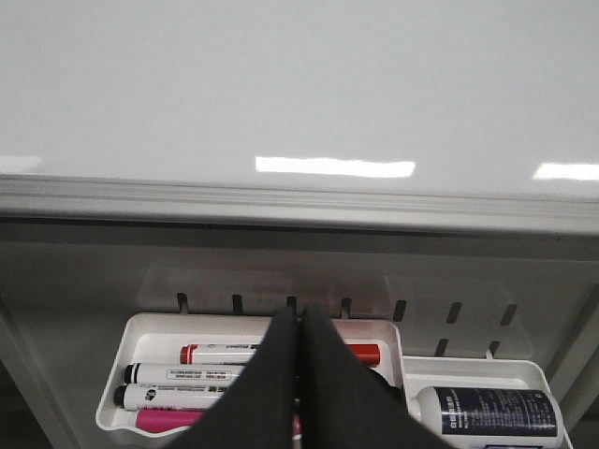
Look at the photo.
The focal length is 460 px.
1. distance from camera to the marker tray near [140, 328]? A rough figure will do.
0.34m.
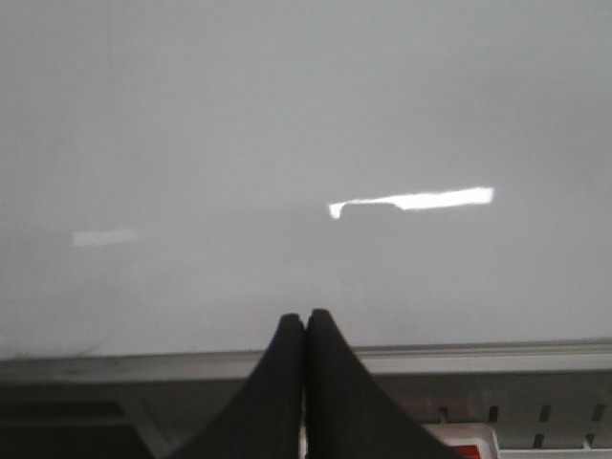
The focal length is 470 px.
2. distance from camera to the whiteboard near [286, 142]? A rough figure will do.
0.30m.
